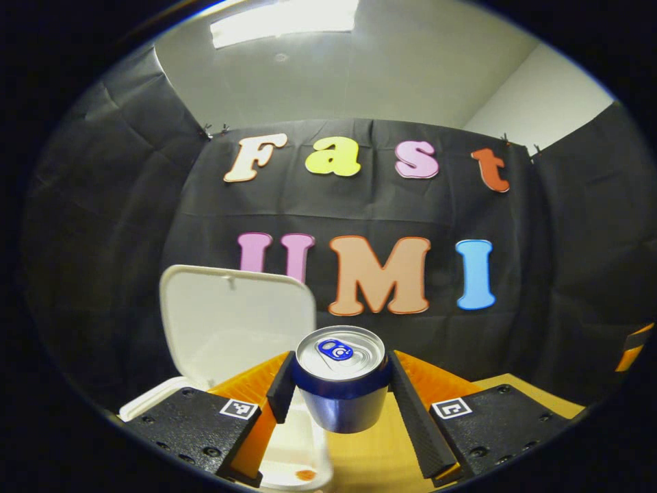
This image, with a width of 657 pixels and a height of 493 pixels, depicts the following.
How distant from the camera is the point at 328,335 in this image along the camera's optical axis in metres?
0.122

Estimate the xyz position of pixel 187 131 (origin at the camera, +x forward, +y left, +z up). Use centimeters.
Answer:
(71.6, 67.7, 60.4)

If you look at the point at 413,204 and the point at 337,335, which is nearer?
the point at 337,335

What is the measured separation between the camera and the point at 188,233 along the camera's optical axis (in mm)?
801

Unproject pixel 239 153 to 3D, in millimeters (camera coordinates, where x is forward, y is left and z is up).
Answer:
(857, 421, 487)

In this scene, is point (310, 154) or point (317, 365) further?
point (310, 154)

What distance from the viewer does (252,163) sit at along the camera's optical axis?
83.5 centimetres

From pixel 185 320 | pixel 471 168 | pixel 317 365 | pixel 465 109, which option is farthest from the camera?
pixel 465 109

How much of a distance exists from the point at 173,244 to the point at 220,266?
29.1 cm

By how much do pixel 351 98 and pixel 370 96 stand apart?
168mm

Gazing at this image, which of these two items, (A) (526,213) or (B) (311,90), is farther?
(B) (311,90)

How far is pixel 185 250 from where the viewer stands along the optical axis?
79.1 cm

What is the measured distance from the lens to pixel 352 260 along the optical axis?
70.8cm

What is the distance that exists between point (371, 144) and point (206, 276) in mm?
853

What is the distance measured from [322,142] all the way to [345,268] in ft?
1.970

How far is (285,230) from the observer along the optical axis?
0.762 metres

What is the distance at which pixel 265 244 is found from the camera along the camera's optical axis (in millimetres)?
759

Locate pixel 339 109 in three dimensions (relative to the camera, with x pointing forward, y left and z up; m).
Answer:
(1.604, -0.074, 1.420)

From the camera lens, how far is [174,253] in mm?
786

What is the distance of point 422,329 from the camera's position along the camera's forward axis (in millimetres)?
626

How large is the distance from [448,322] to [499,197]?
56.5cm

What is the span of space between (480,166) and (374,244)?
0.595 m

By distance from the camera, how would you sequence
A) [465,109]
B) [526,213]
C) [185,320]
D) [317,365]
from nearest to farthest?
[317,365] → [185,320] → [526,213] → [465,109]
